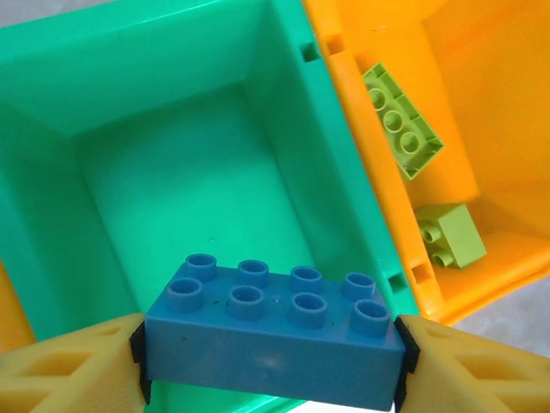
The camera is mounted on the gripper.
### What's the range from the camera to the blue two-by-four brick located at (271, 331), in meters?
The depth is 0.077 m.

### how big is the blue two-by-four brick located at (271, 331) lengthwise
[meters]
About 0.061 m.

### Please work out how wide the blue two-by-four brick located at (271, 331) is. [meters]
About 0.034 m.

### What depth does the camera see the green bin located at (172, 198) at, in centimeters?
It's roughly 18.4 cm from the lens.

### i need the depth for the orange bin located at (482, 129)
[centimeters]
The camera is 20.0 cm from the orange bin located at (482, 129).

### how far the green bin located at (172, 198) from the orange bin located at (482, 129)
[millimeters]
The distance is about 186 mm.

